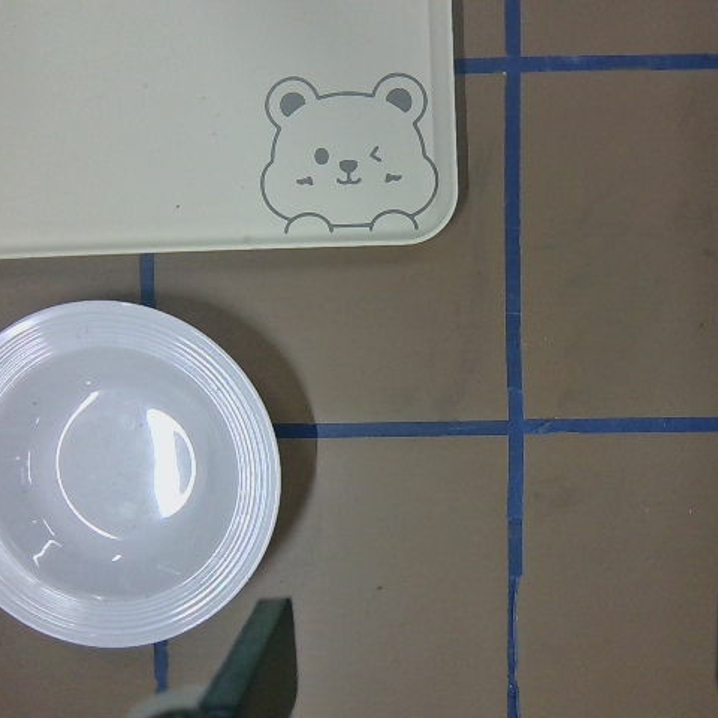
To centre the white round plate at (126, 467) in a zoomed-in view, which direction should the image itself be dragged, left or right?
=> right
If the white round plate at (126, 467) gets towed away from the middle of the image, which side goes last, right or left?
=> right
